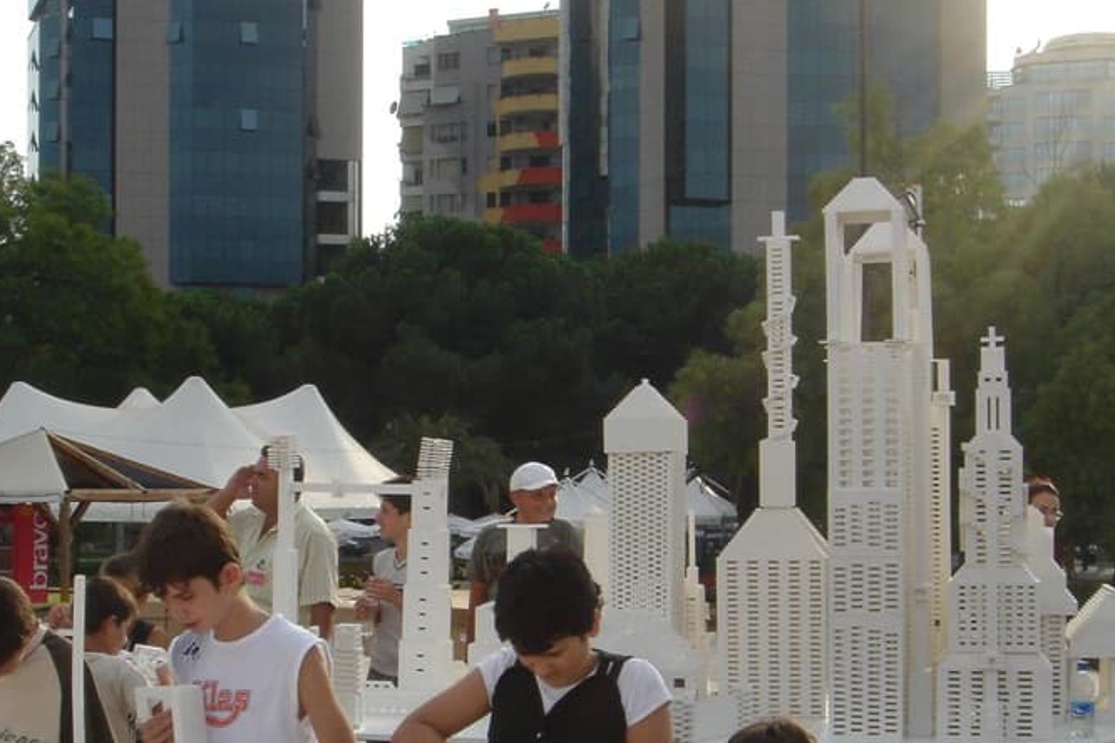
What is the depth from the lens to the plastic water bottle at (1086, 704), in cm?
758.2
